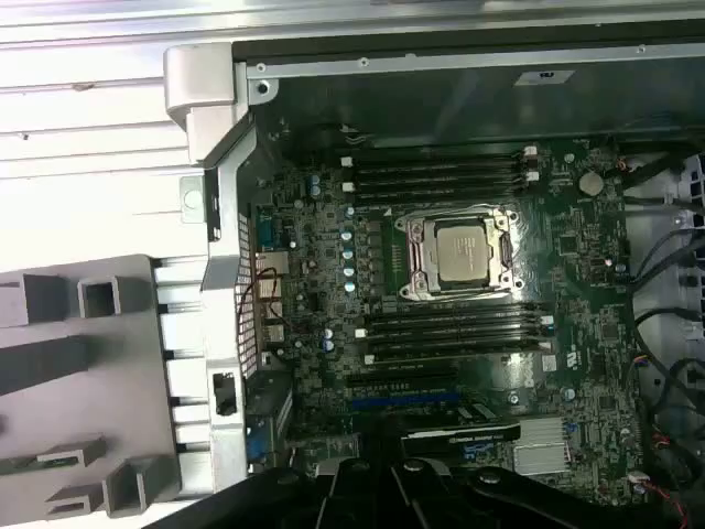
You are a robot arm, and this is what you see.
Estimate the distance between the camera and the point at x=43, y=219. [centimeters] Number only. 37.1
Estimate the distance between the camera and the point at x=446, y=314. [centimeters] Number only. 35.5
Estimate the distance between the camera and the point at x=174, y=358. [centimeters] Number only. 37.1
Estimate the distance between the camera and the point at x=629, y=235. [centimeters] Number only. 36.9
